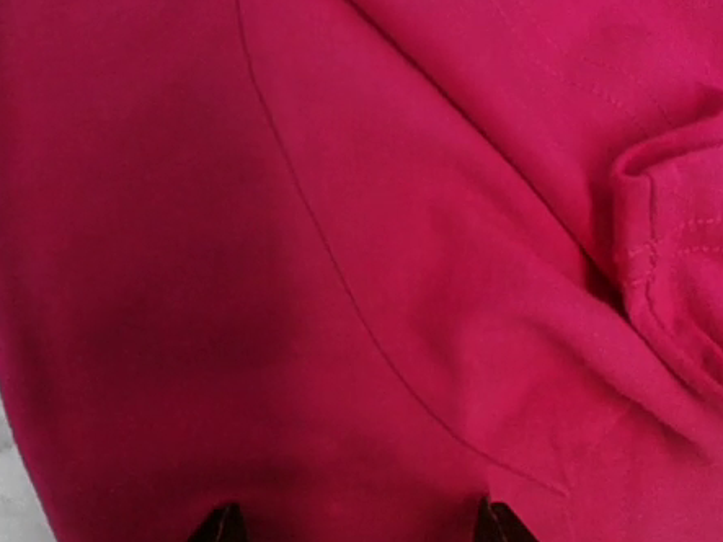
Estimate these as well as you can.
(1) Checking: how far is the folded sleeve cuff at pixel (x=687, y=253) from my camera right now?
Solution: 10.3 centimetres
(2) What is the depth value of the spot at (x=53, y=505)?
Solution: 9.0 centimetres
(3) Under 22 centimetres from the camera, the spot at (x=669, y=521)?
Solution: yes
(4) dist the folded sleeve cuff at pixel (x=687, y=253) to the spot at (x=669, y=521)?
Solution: 6.5 centimetres
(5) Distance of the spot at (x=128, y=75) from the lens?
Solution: 9.0 centimetres
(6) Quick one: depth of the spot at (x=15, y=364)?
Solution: 8.8 centimetres
